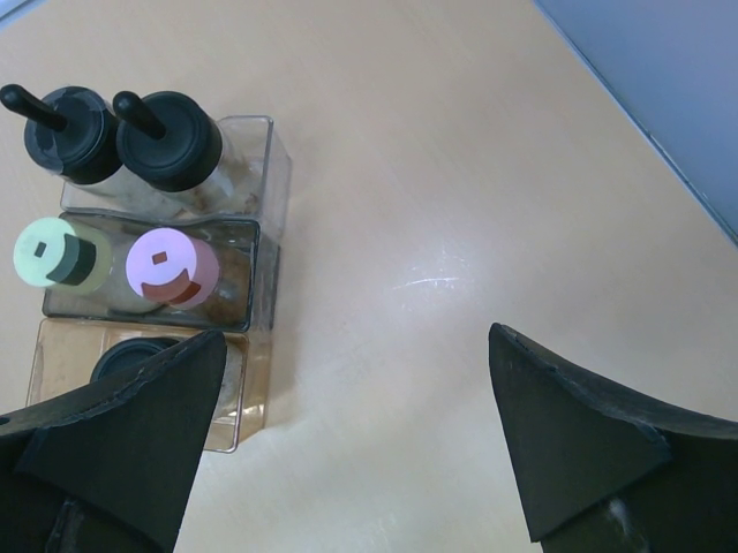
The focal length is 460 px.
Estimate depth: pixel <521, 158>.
377 mm
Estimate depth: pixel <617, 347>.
346 mm
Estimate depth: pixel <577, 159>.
372 mm
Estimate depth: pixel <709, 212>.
355 mm
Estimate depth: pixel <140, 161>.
287 mm
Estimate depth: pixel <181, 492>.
116 mm
